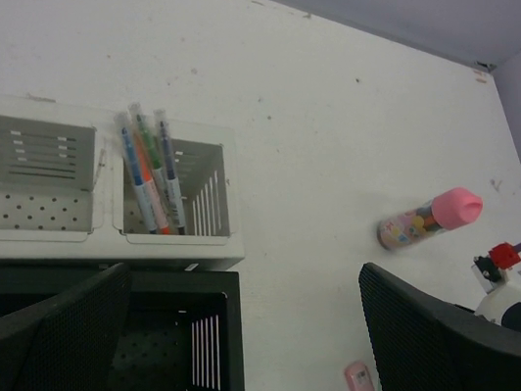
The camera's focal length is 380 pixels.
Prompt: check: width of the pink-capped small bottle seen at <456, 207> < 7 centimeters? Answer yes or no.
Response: Yes

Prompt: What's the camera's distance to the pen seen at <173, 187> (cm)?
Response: Depth: 29.4 centimeters.

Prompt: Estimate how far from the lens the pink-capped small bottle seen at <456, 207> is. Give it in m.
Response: Roughly 0.402 meters from the viewpoint.

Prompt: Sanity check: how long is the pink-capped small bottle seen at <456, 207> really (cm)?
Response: I'd guess 13.1 centimeters.

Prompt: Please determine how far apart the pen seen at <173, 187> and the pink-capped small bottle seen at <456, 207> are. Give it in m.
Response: I'd say 0.295 meters.

